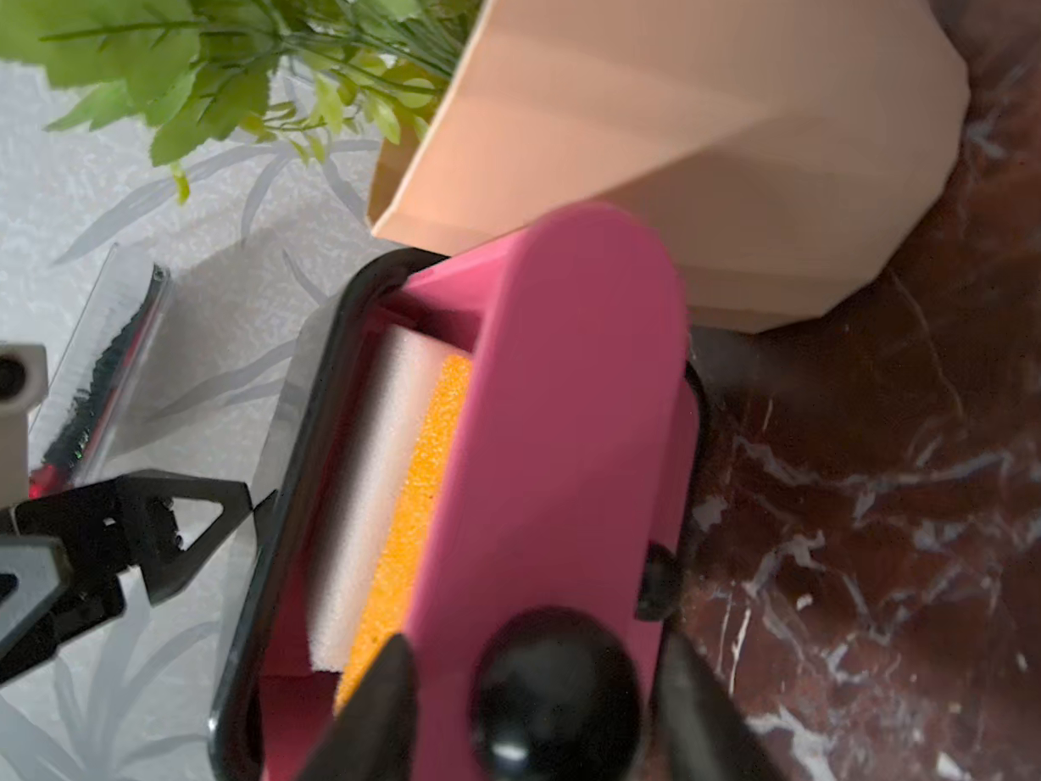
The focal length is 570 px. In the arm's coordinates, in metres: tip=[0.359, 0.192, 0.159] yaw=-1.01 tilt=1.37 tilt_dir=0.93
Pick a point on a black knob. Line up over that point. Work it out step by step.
Black knob: at (559, 689)
Going straight down, the gripper lands at: (535, 658)
Error right in the image ≈ 0.008 m
Error up in the image ≈ -0.005 m
Image right, in the arm's axes = (cos(yaw), sin(yaw)) = (cos(-1.01), sin(-1.01)) = (0.532, -0.847)
Image up, in the arm's axes = (-sin(yaw), cos(yaw)) = (0.847, 0.532)
Move = error right × image right + error up × image up = 0.008 × (0.532, -0.847) + (-0.005) × (0.847, 0.532) = (0.000, -0.009) m
Goal = tip + move = (0.359, 0.192) + (0.000, -0.009) = (0.359, 0.183) m
Length of the move = √(0.000² + (-0.009)²) = 0.009 m
Lined up to begin with (within 0.02 m)? 0.009 < 0.02, so yes
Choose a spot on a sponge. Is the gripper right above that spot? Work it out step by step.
Sponge: at (411, 357)
Going straight down, the gripper lands at: (535, 658)
Error right in the image ≈ -0.072 m
Error up in the image ≈ 0.103 m
Image right, in the arm's axes = (cos(yaw), sin(yaw)) = (cos(-1.01), sin(-1.01)) = (0.532, -0.847)
Image up, in the arm's axes = (-sin(yaw), cos(yaw)) = (0.847, 0.532)
Move = error right × image right + error up × image up = -0.072 × (0.532, -0.847) + 0.103 × (0.847, 0.532) = (0.049, 0.116) m
Goal = tip + move = (0.359, 0.192) + (0.049, 0.116) = (0.408, 0.308) m
Length of the move = √(0.049² + 0.116²) = 0.126 m
Lined up (within 0.02 m)? 0.126 ≥ 0.02, so no
